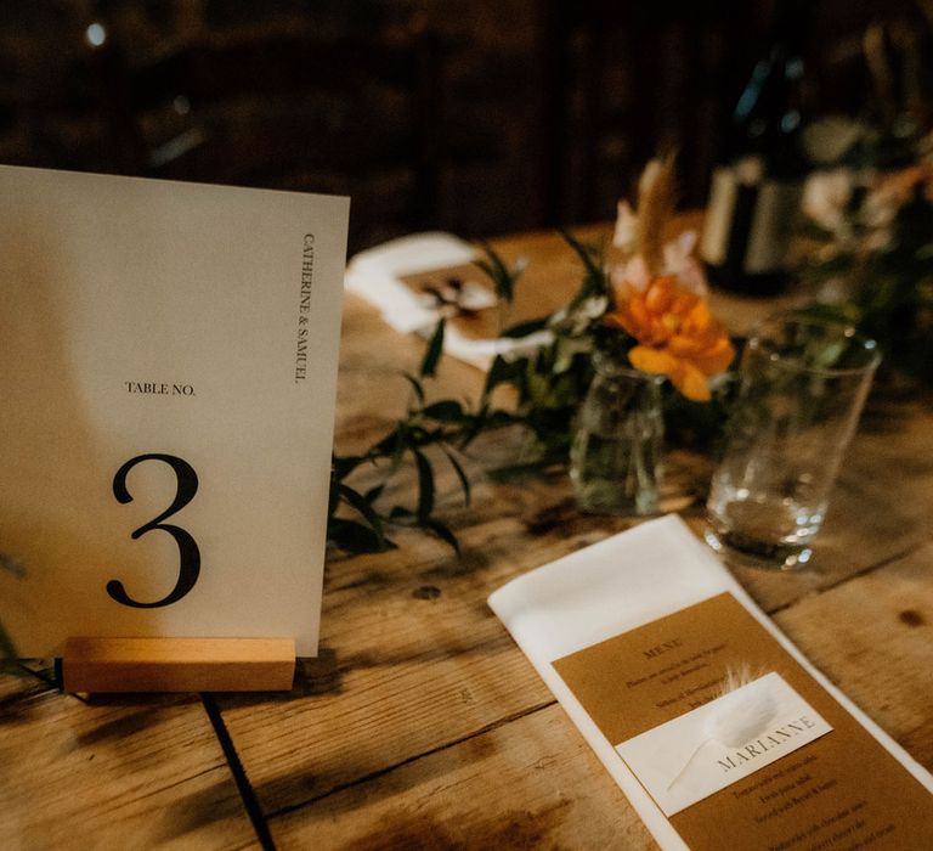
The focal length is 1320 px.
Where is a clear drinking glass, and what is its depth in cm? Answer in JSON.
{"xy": [786, 439], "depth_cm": 73.4}
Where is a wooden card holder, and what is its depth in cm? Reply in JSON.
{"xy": [179, 664], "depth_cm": 55.8}
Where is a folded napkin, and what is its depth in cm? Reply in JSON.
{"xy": [424, 300], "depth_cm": 89.4}
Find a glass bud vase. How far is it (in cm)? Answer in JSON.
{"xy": [618, 441], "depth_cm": 68.1}
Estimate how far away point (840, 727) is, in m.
0.563
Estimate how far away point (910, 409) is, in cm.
81.2
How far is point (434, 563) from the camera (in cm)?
65.0
